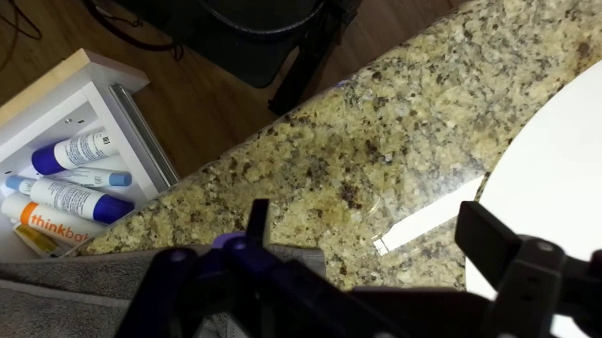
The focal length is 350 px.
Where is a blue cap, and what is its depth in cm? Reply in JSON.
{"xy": [47, 165], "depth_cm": 44.9}
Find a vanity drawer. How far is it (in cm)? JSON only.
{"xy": [76, 102], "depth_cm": 40.2}
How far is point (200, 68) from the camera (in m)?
1.134
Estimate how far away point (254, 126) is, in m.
1.136
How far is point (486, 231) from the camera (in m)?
0.135
